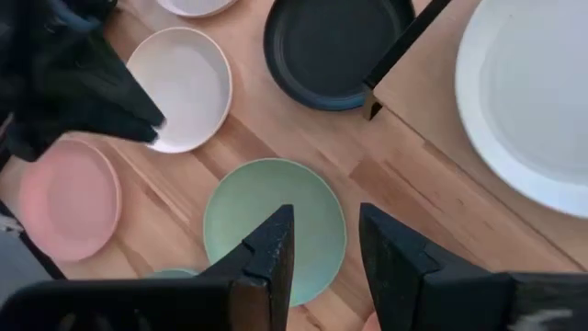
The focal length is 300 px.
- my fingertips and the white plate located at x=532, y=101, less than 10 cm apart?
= no
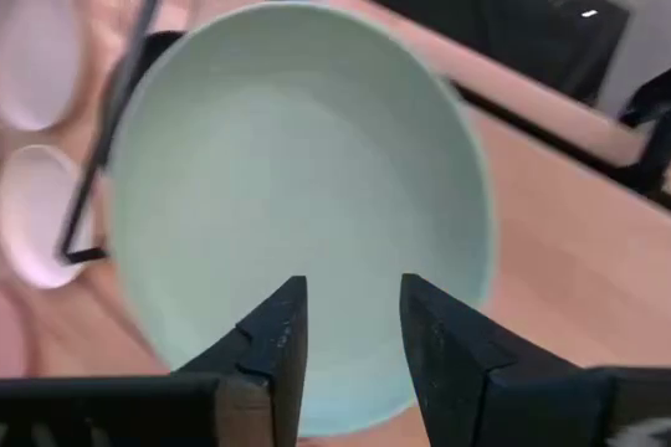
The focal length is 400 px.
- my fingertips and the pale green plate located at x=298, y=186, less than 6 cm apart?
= no
